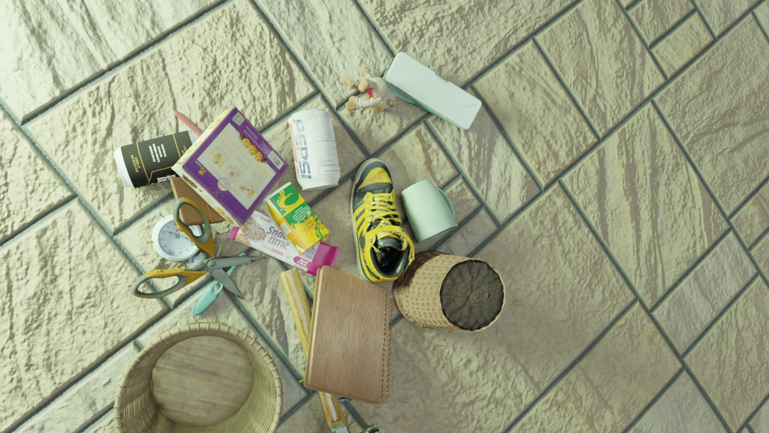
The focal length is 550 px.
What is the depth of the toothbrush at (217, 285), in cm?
96.6
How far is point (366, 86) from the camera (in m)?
1.011
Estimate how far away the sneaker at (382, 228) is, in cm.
100.4
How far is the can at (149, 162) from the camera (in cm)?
92.3
